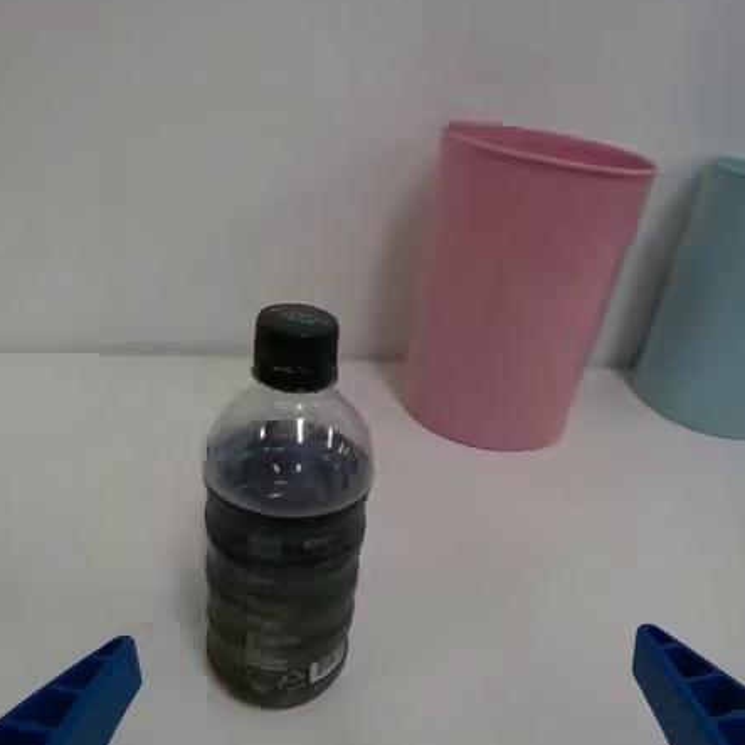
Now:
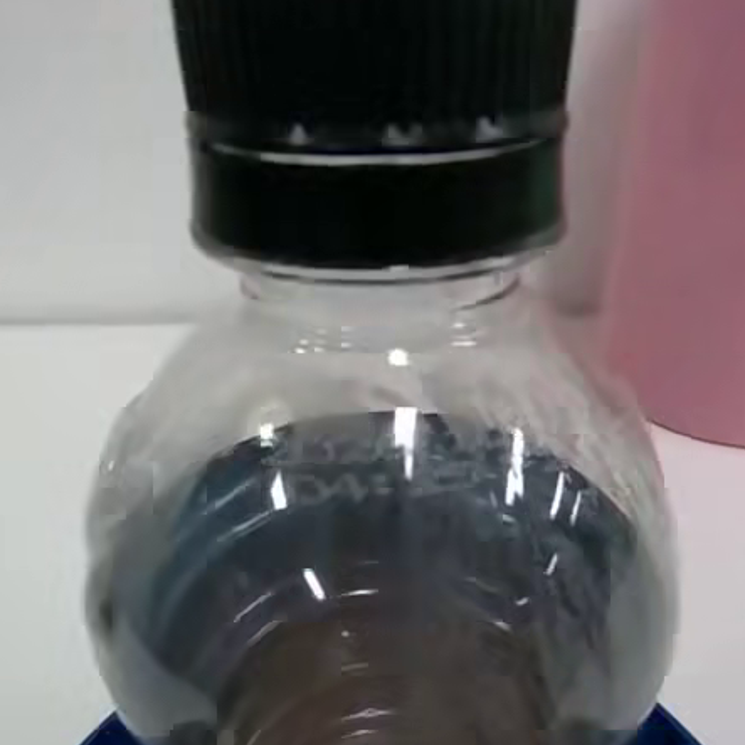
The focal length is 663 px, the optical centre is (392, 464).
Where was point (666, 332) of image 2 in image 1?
[443, 380]
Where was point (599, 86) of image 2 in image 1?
[408, 222]
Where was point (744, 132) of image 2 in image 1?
[476, 278]
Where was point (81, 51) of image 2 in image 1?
[58, 167]
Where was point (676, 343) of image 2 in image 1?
[448, 387]
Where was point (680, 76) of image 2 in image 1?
[445, 243]
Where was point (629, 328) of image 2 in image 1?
[423, 376]
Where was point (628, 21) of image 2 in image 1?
[424, 187]
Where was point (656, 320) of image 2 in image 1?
[437, 372]
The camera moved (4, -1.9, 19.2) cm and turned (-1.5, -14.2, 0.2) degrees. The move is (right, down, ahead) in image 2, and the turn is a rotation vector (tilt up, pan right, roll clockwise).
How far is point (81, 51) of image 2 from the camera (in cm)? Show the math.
Match in image 1: (58, 167)
Lens distortion: small
Without the rotation = (58, 167) rotated by (1.5, 14.2, -0.2) degrees = (241, 173)
Disparity in x = 241 - 81 = 160 px
Pixels from centre = 241 - 392 = -151 px
Depth = (focal length * move right - pixels from centre * move ahead) / disparity = (663 * 4 - (-151) * 19.2) / 160 = (2652 - (-2899.2)) / 160 = 5551.2 / 160 = 34.7 cm
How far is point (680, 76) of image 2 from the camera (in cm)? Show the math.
Match in image 1: (445, 243)
Lens distortion: small
Without the rotation = (445, 243) rotated by (1.5, 14.2, -0.2) degrees = (618, 211)
Disparity in y = 211 - 76 = 135 px
Pixels from centre = 211 - 464 = -253 px
Depth = (focal length * move down - pixels from centre * move ahead) / disparity = (663 * (-1.9) - (-253) * 19.2) / 135 = (-1259.7 - (-4857.6)) / 135 = 3597.9 / 135 = 26.7 cm
